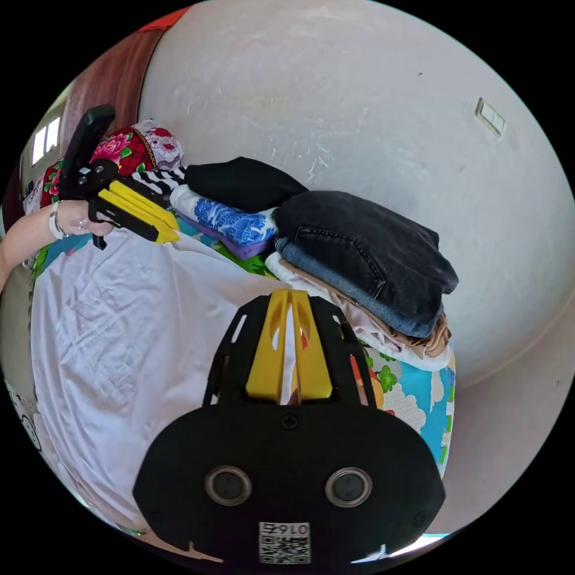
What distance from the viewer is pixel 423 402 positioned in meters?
0.261

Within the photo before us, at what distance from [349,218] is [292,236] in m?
0.135

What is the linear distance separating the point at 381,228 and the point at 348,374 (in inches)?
15.10

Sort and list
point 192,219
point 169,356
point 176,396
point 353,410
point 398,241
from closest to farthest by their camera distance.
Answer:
point 353,410, point 176,396, point 169,356, point 398,241, point 192,219

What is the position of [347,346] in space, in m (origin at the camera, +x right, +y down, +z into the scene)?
(0.027, 0.026, 0.075)

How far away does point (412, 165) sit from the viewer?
36.4cm

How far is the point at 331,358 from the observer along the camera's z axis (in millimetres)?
70

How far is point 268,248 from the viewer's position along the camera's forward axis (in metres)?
0.459

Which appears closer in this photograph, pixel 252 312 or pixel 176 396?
pixel 252 312

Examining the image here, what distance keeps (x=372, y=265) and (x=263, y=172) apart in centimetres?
43.6

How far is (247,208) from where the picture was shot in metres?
0.352

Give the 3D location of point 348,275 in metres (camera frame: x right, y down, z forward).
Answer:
(0.105, -0.030, 0.292)

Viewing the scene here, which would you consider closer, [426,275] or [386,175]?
[426,275]

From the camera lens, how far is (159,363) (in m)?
0.210

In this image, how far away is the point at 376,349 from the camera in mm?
334

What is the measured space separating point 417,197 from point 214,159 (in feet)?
3.112

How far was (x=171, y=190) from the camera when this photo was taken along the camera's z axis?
1.529ft

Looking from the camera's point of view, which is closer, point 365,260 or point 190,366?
point 190,366

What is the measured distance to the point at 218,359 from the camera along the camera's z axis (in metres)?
0.070

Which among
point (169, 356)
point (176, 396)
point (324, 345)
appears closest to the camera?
point (324, 345)

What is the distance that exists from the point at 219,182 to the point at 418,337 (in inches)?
24.06

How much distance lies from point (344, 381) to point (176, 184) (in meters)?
0.760

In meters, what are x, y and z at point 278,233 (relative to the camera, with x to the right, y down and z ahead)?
(-0.028, -0.144, 0.399)
